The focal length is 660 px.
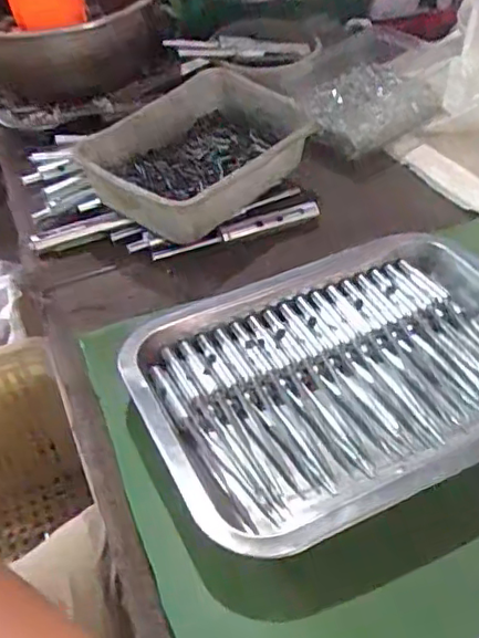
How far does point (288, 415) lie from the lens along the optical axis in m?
0.41

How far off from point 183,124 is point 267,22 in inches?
8.86

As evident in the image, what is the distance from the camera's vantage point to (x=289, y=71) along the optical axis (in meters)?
0.69

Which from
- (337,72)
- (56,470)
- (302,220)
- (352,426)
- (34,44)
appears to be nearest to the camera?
(352,426)

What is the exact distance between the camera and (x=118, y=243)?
547mm

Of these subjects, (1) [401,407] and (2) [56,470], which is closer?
(1) [401,407]

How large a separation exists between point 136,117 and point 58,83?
162mm

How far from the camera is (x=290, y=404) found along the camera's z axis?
0.41 m

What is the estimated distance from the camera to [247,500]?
0.36 m

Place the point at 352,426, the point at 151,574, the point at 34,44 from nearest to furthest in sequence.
the point at 151,574 → the point at 352,426 → the point at 34,44

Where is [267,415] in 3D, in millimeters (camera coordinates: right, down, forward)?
(17, 61, 408)

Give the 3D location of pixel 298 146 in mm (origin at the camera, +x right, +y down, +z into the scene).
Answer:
(49, -141, 555)

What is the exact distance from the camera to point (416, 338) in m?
0.44

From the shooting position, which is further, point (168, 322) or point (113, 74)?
point (113, 74)

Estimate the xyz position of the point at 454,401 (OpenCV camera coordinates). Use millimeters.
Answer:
(139, 54, 417)

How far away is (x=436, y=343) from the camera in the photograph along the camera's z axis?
1.448 feet

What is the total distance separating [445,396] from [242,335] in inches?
5.42

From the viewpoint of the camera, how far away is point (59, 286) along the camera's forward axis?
52.5 centimetres

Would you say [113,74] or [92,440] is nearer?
[92,440]

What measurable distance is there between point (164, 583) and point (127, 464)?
0.08 metres

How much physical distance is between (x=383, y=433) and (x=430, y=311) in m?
0.10

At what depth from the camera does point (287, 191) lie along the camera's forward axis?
0.58 meters

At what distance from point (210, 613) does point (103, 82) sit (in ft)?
1.76
